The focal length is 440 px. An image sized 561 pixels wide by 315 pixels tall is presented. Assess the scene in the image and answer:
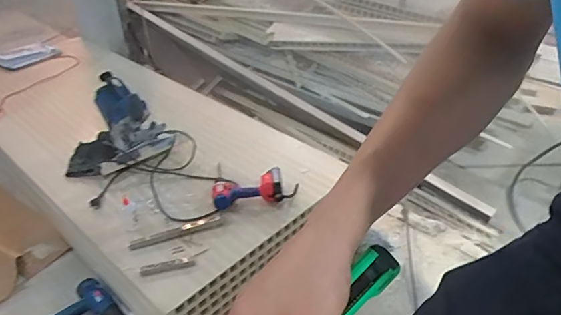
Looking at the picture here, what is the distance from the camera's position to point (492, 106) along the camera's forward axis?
39.2 cm

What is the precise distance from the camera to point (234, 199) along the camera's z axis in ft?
4.765

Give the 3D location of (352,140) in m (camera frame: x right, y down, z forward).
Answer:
(0.347, -0.082, 2.145)

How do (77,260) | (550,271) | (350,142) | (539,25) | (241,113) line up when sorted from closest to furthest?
(539,25) < (550,271) < (77,260) < (350,142) < (241,113)

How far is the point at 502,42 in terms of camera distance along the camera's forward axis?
383 millimetres

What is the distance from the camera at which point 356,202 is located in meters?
0.322

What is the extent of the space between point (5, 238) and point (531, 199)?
7.063ft

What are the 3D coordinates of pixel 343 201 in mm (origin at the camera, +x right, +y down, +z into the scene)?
(46, 33, 325)

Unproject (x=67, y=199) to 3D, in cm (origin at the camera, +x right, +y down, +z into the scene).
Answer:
(-71.7, 14.1, 149.3)

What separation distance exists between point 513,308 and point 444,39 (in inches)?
11.20

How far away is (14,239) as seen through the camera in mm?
1662

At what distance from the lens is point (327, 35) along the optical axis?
2.237 meters

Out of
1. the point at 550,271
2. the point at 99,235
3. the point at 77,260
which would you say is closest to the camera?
the point at 550,271

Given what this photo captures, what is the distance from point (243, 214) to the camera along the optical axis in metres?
1.435

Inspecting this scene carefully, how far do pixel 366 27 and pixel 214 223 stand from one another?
1311 mm

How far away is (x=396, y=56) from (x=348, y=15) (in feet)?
1.339

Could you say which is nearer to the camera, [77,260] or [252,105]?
[77,260]

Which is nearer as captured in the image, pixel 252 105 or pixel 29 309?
pixel 29 309

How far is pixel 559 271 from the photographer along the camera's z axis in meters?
0.448

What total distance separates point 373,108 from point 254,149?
0.610 meters

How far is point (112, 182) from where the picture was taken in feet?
5.170

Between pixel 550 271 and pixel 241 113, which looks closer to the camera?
pixel 550 271

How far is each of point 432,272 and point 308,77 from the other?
1.135 m
